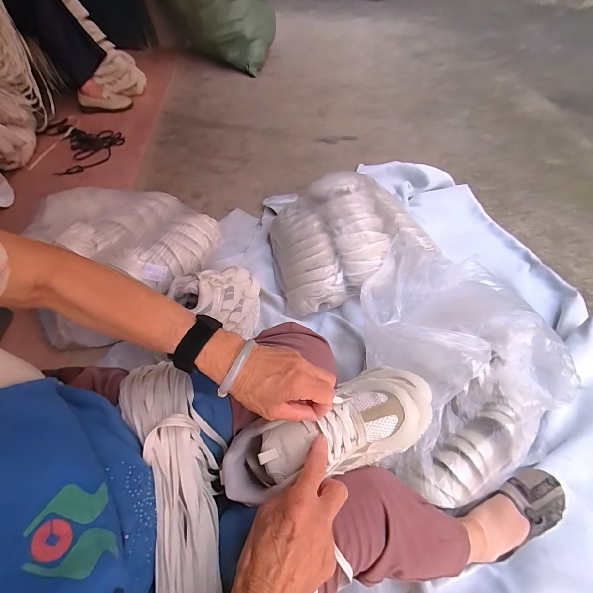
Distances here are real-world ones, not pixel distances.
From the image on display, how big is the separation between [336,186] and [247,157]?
0.63 meters

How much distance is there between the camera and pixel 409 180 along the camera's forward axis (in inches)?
45.54

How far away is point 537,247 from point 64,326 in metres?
1.49

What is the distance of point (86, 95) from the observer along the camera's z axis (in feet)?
5.01

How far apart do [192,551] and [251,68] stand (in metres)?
2.27

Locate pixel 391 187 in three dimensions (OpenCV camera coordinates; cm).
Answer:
(36.8, -42.0, 116.1)

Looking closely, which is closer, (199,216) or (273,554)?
(273,554)

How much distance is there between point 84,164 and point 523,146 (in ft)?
6.74

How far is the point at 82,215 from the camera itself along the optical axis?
78.7cm

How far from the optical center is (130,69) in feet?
5.33

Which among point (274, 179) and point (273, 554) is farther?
point (274, 179)

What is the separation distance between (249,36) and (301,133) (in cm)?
82.7

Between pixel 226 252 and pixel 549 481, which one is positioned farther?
pixel 226 252

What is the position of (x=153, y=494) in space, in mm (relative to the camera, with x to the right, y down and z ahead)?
(-146, 203, 308)

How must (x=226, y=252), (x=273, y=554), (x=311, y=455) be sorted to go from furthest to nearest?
(x=226, y=252) > (x=311, y=455) > (x=273, y=554)

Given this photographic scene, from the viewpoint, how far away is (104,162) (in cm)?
135.4

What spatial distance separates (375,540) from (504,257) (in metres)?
1.02

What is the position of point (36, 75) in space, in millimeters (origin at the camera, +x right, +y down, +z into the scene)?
(-1271, -1079, 1469)

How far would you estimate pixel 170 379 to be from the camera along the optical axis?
15.02 inches

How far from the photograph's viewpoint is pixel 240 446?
364 millimetres

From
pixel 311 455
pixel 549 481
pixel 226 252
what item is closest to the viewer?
pixel 311 455

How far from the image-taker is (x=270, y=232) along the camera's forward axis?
104.9 cm

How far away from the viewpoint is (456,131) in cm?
140.6
